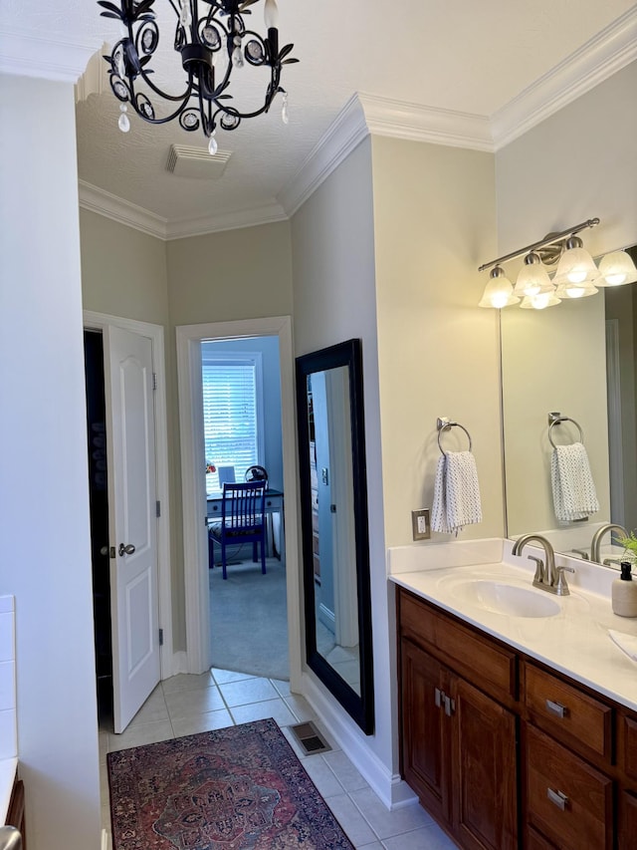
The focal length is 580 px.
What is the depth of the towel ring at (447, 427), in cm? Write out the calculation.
Edges: (444, 416), (444, 453)
True size ~ 15.0 cm
Size in pixels = 453 - 416 = 37 px
Distance = focal length * true size / size in pixels = 580 * 15.0 / 37 = 235.1 cm
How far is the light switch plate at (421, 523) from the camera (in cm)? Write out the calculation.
Edges: (420, 509), (422, 540)
True size ~ 12.7 cm
Size in pixels = sqrt((422 - 420)**2 + (540 - 509)**2) = 31 px
Distance = focal length * true size / size in pixels = 580 * 12.7 / 31 = 237.6 cm
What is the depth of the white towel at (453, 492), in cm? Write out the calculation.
Edges: (456, 451), (456, 534)
True size ~ 32.3 cm
Size in pixels = 534 - 451 = 83 px
Distance = focal length * true size / size in pixels = 580 * 32.3 / 83 = 225.7 cm
